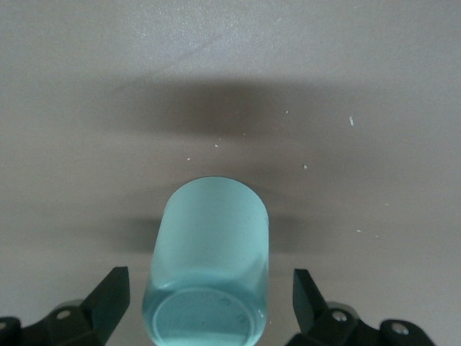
Query: In a straight line, how far is the light blue cup at (205, 295) from the fingertips, in cm? Use a full sentence.
Result: Measured at the fingertips, my distance to the light blue cup at (205, 295) is 5 centimeters.
